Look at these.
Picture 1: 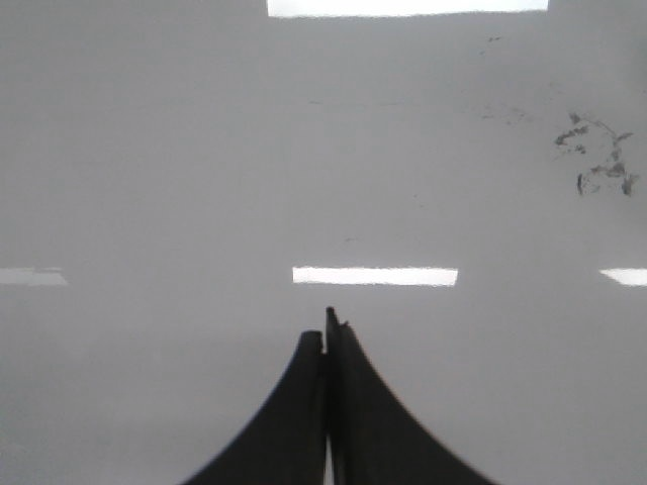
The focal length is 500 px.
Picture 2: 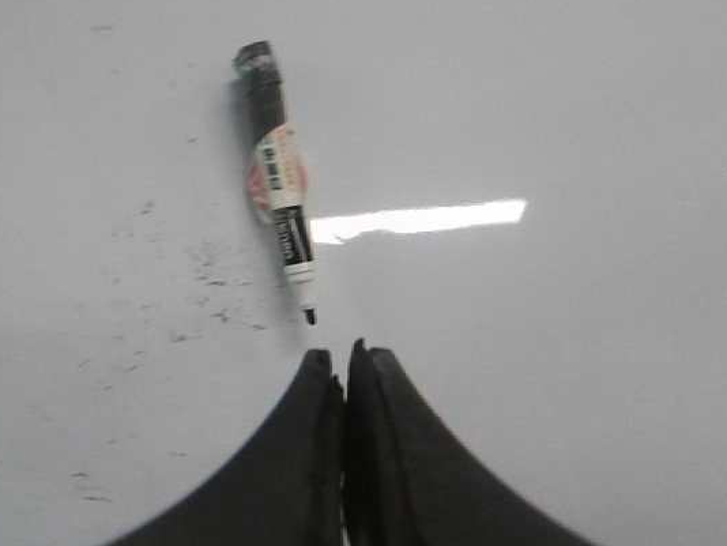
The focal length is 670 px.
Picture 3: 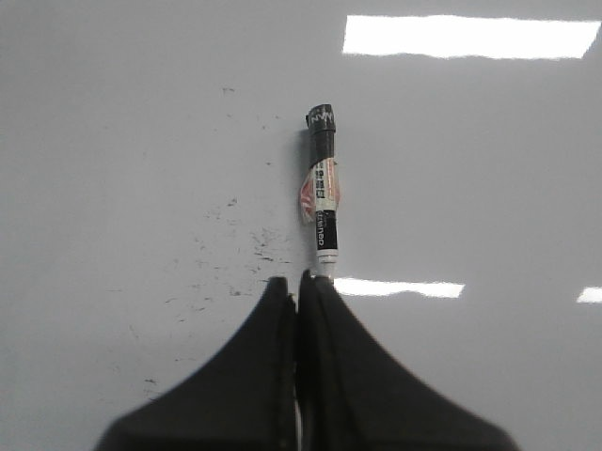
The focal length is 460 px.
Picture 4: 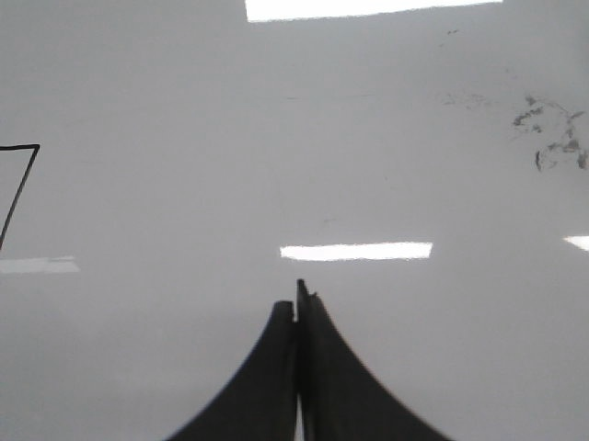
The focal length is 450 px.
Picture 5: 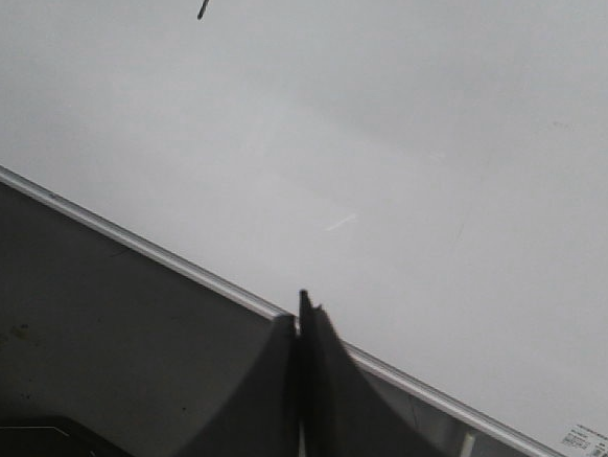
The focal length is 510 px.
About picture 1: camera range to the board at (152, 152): 0.36 meters
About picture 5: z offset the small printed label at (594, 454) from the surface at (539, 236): 0.06 meters
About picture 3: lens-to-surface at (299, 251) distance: 0.34 meters
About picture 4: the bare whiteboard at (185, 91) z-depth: 0.37 meters
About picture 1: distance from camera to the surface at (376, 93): 0.36 meters
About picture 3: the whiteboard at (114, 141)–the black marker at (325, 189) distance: 0.17 meters
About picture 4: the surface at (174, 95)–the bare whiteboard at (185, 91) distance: 0.01 meters
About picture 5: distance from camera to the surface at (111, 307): 1.15 meters
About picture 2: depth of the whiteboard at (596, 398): 0.36 meters
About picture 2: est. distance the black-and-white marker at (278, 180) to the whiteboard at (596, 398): 0.20 meters
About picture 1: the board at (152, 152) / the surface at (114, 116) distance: 0.04 meters
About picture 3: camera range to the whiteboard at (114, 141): 0.35 meters
